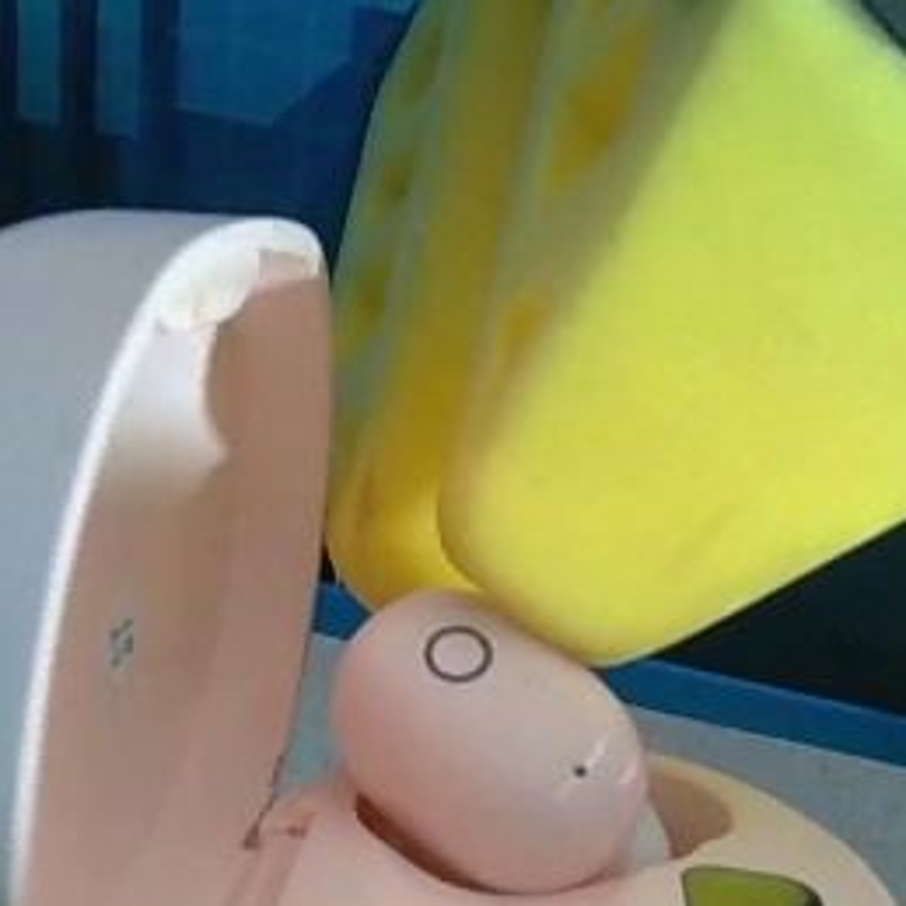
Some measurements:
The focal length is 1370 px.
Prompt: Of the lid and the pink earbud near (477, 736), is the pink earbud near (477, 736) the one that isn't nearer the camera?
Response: Yes.

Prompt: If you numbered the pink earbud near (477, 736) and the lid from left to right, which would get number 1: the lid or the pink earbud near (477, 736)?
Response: The lid.

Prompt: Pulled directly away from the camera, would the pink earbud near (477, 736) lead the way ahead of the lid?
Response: Yes.

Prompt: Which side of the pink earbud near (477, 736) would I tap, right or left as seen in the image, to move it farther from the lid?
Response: Left.

